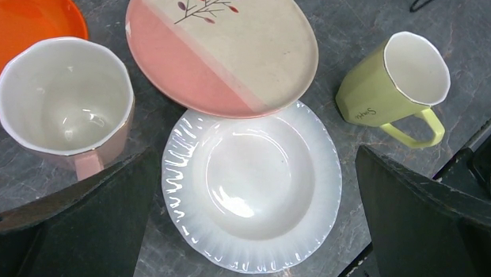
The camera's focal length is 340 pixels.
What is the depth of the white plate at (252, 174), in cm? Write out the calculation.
Real size: about 17.9 cm
Edges: (164, 196), (341, 182)
Apparent size = sqrt((341 - 164)^2 + (196 - 182)^2) = 178 px
Depth = focal length * real size / apparent size = 340 * 17.9 / 178 = 34.2 cm
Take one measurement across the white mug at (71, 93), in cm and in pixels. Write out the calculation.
Real size: about 8.3 cm
Edges: (37, 154), (100, 45)
Apparent size = sqrt((100 - 37)^2 + (154 - 45)^2) = 126 px
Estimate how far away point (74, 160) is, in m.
0.226
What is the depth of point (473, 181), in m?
0.468
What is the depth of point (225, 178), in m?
0.346
